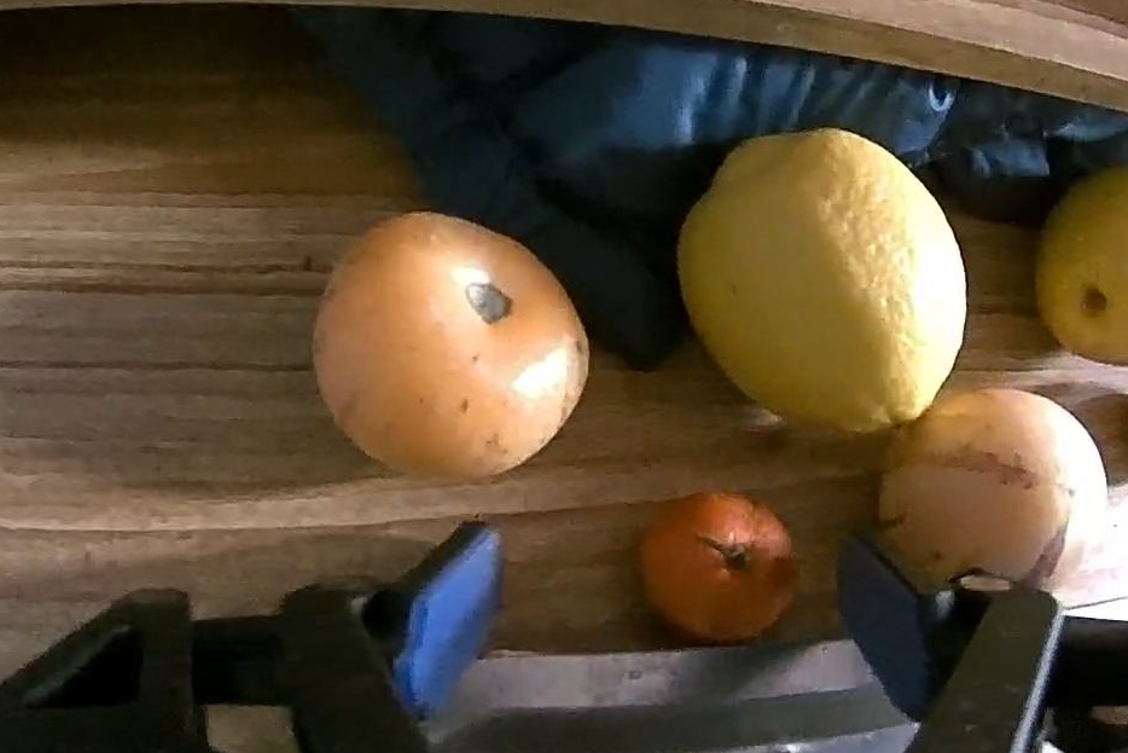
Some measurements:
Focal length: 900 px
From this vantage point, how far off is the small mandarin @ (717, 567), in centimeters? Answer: About 15.6 centimeters from the camera.
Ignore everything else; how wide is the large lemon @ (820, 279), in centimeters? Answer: Best guess: 6.0 centimeters.
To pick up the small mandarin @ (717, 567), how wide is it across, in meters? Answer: Close to 0.029 meters.
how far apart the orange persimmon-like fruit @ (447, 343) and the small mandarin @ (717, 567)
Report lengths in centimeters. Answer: Approximately 6.2 centimeters.
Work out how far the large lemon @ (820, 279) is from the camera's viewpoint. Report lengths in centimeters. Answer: I'd say 15.7 centimeters.
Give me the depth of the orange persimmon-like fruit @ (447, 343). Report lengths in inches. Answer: Estimated at 5.5 inches.
